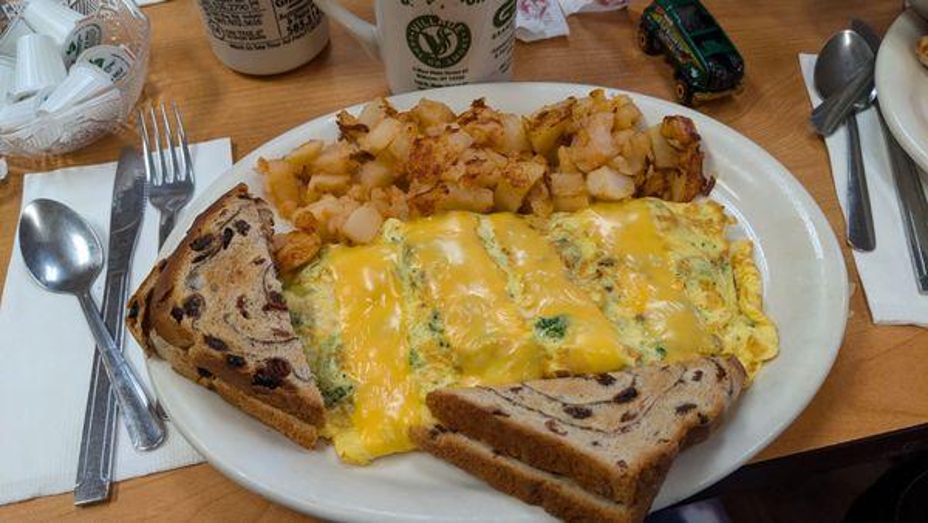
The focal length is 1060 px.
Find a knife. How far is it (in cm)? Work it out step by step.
Position in the image: (112, 317)
Edges: (87, 503), (133, 150)
Span in pixels = √((133 − 87)² + (503 − 150)²) = 356 px
Physical span ≈ 16.4 cm
Depth = focal length × physical span ÷ span in pixels = 1060 × 16.4 ÷ 356 = 48.8 cm
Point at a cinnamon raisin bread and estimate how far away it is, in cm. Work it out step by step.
Position in the image: (229, 317)
Edges: (192, 228), (303, 444)
Span in pixels = √((303 − 192)² + (444 − 228)²) = 243 px
Physical span ≈ 10.1 cm
Depth = focal length × physical span ÷ span in pixels = 1060 × 10.1 ÷ 243 = 44.1 cm
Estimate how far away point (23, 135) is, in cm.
54.1
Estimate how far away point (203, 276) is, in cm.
45.2
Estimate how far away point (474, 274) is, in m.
0.454
